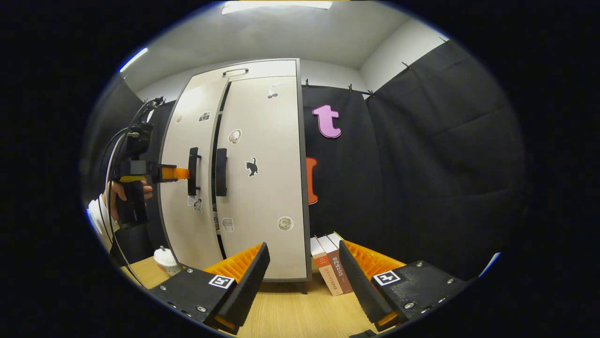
Between the surface at [364, 94] and the surface at [248, 147], the more distant from the lens is the surface at [364, 94].
From the look of it, the pale shoe cabinet @ [262, 155] is 39.9 cm from the camera.
Between the surface at [372, 160] and the surface at [203, 122], the lens is nearest to the surface at [203, 122].
The surface at [337, 280] lies at roughly 41.1 cm from the camera.
